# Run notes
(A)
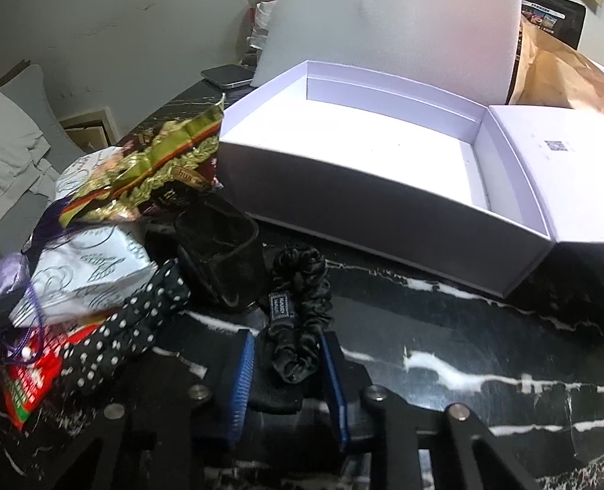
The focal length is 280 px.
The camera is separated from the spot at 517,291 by 16 cm.
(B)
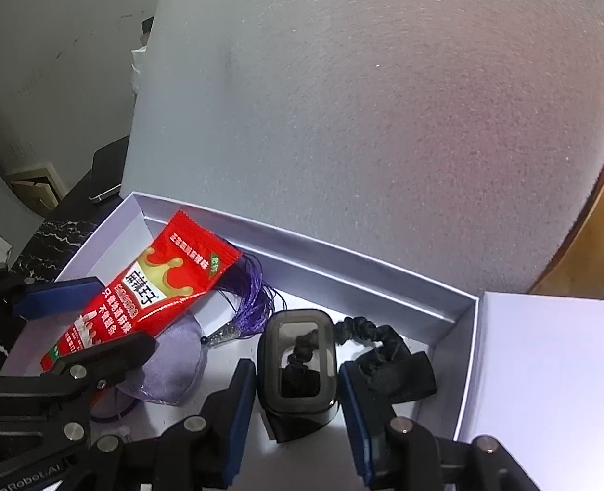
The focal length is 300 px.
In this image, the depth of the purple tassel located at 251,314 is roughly 17 cm.
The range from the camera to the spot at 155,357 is 13 cm.
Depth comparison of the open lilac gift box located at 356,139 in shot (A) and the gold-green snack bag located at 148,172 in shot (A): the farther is the open lilac gift box.
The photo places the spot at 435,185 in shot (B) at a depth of 12 cm.
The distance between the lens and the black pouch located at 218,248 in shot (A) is 13 cm.
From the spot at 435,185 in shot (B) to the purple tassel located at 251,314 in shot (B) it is 12 cm.
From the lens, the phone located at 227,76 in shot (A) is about 41 cm away.
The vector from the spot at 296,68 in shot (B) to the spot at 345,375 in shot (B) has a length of 15 cm.
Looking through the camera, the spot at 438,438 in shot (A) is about 6 cm away.
